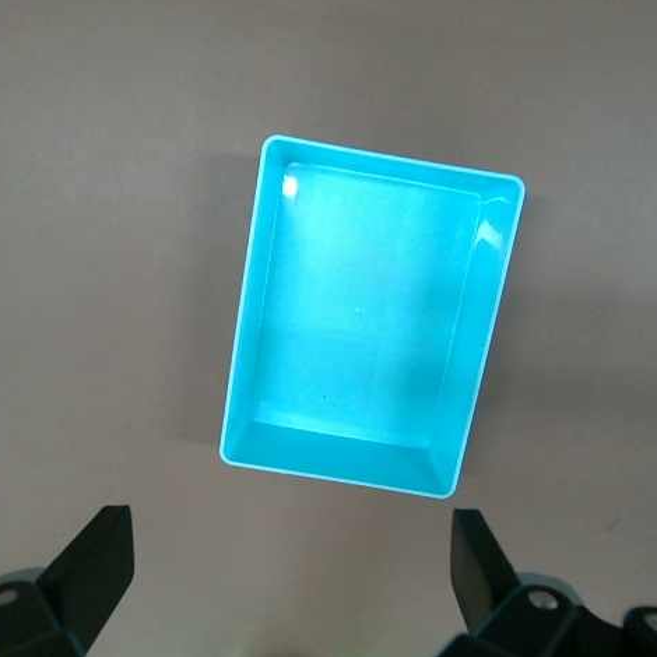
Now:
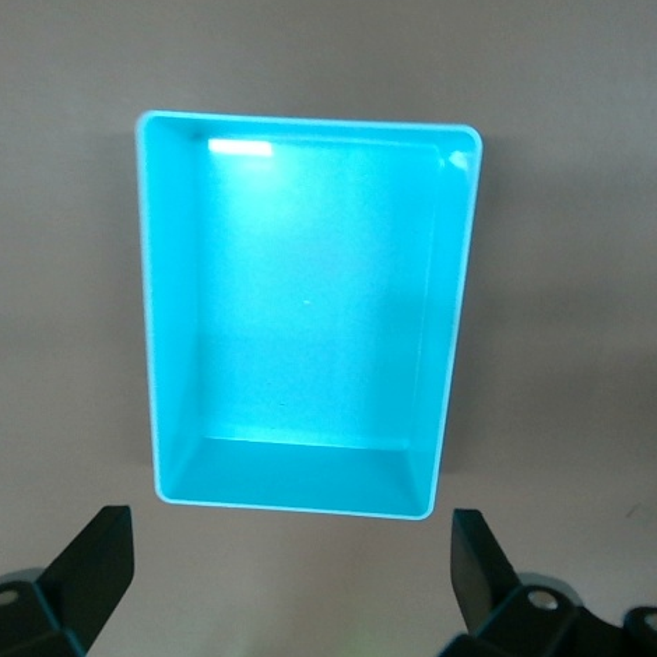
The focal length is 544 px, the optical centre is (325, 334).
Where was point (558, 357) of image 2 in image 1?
[561, 378]
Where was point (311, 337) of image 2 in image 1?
[357, 341]
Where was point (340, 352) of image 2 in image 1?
[380, 356]
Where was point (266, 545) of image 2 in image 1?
[291, 529]
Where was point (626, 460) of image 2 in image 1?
[612, 476]
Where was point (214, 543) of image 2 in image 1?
[244, 522]
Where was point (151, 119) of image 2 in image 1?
[272, 141]
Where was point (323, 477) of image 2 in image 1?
[358, 460]
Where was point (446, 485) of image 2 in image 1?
[457, 485]
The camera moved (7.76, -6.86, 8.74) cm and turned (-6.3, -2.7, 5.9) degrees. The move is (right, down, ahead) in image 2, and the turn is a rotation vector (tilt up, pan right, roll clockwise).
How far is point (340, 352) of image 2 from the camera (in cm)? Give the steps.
Match in image 1: (380, 356)
Lens distortion: small
Without the rotation = (380, 356) rotated by (6.3, 2.7, -5.9) degrees = (405, 289)
Parallax in x = 405 - 340 = 65 px
Pixels from centre = 405 - 325 = 80 px
Depth = (focal length * move right - pixels from centre * move ahead) / parallax = (544 * 7.76 - 80 * 8.74) / 65 = (4221.44 - 699.2) / 65 = 3522.24 / 65 = 54.2 cm
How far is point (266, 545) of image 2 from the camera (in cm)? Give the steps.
Match in image 1: (291, 529)
Lens distortion: small
Without the rotation = (291, 529) rotated by (6.3, 2.7, -5.9) degrees = (334, 465)
Parallax in y = 465 - 545 = -80 px
Pixels from centre = 465 - 334 = 131 px
Depth = (focal length * move down - pixels from centre * move ahead) / parallax = (544 * (-6.86) - 131 * 8.74) / (-80) = (-3731.84 - 1144.94) / (-80) = -4876.78 / (-80) = 61.0 cm
